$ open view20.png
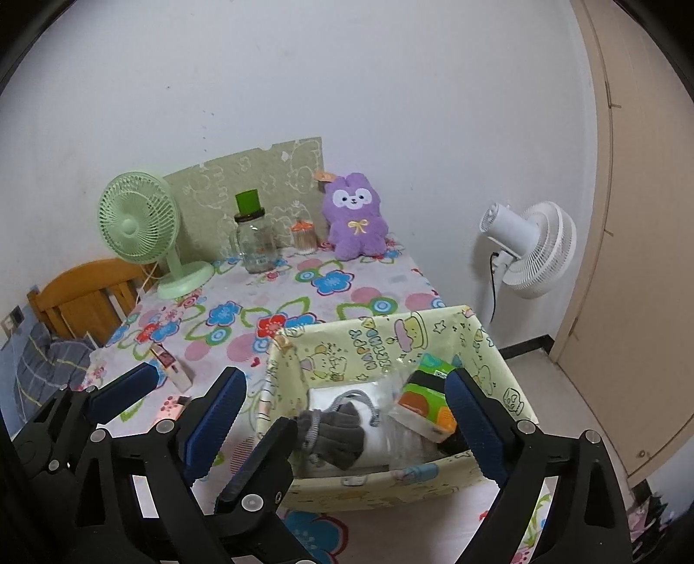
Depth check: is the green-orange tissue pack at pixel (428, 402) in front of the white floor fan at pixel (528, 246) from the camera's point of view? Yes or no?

Yes.

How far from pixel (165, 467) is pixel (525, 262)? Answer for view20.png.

75.8 cm.

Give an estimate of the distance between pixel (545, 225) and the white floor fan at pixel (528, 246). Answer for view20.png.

8.1 cm.

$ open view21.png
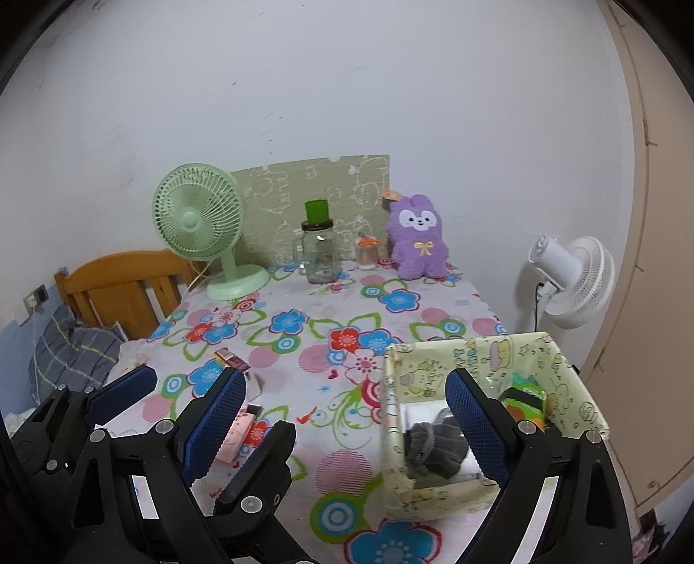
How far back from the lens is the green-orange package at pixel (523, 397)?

20.2 cm.

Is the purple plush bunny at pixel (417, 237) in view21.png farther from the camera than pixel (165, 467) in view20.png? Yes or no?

Yes.

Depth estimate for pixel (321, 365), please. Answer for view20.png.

26.5 cm.

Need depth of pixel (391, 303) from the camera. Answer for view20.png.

44.0 cm.

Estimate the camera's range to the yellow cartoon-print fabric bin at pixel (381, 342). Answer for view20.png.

25.8 cm.

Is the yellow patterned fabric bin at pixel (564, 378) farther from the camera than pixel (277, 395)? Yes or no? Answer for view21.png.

No.

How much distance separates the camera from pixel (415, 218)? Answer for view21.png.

59.2 cm.

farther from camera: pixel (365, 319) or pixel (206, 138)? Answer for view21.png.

Pixel (206, 138).

